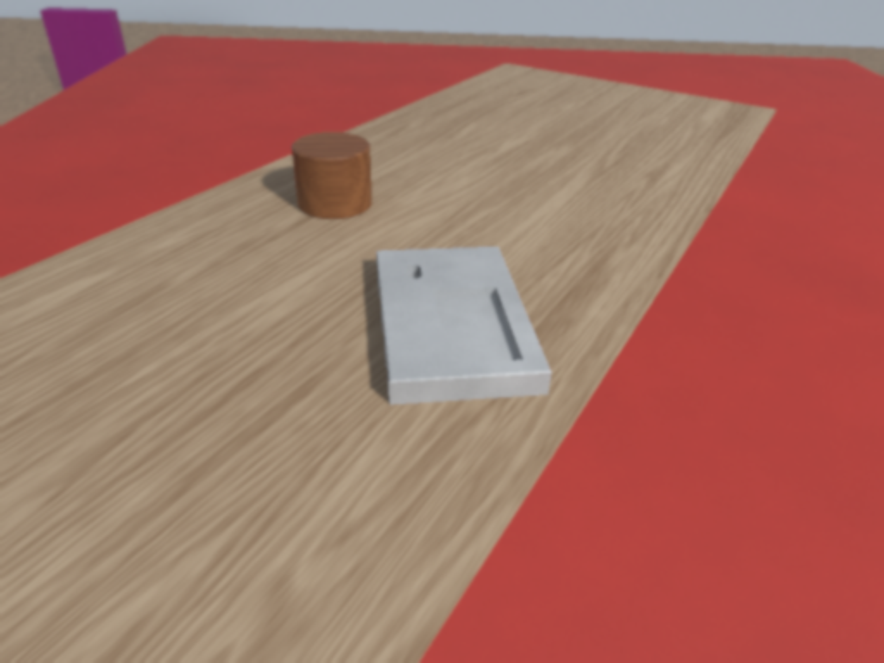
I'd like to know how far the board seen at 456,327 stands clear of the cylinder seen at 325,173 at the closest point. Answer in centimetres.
6 cm
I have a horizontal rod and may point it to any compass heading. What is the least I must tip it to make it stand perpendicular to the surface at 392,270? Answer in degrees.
90°
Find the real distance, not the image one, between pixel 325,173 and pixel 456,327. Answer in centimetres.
13 cm
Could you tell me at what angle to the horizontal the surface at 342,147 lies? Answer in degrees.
1°
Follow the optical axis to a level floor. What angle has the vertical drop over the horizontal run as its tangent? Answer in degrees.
35°
